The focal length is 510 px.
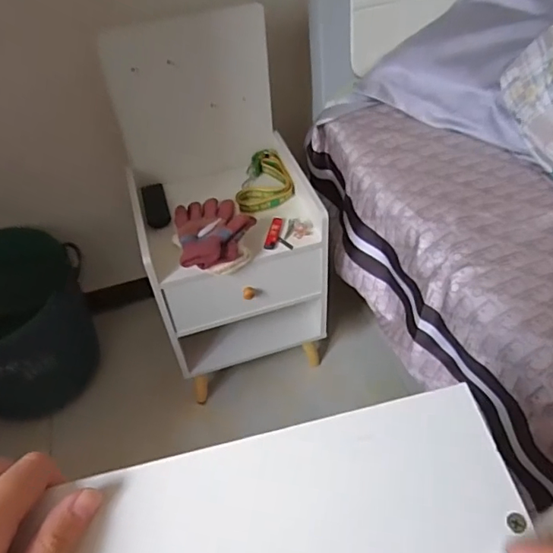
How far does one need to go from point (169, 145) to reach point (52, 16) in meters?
0.540

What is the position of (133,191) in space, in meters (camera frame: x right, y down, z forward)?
(-0.269, -0.159, 0.954)

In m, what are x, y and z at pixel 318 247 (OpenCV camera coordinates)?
(0.076, -0.053, 0.917)

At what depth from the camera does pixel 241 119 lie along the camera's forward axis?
1.004 m

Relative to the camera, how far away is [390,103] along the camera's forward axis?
0.959 meters

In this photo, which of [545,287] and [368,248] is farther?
[368,248]

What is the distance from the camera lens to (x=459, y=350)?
2.457 ft

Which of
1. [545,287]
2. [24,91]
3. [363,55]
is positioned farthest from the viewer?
[24,91]

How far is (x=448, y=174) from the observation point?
85.0 centimetres

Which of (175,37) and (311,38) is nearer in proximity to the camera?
(175,37)

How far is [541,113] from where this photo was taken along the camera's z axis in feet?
2.555

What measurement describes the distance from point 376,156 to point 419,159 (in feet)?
0.248

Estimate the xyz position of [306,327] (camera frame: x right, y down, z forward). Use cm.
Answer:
(6.5, 11.0, 110.6)

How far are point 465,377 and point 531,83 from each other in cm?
46.8

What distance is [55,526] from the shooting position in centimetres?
21.4

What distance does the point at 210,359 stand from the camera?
1.076 meters

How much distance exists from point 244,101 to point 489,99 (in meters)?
0.441

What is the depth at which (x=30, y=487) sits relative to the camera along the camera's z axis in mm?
226

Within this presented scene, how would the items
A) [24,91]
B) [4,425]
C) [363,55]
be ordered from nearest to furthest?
[363,55], [4,425], [24,91]

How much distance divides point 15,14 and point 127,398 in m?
0.905

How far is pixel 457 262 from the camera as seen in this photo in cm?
72.1

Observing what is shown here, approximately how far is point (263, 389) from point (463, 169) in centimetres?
65.3

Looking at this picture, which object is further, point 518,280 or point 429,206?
point 429,206
